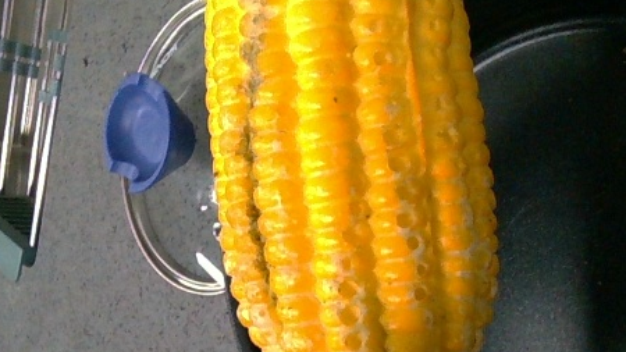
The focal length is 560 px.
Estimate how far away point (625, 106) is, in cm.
17.7
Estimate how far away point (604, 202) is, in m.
0.181
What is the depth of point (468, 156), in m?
0.086
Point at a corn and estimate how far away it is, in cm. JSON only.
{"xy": [349, 180], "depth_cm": 7.8}
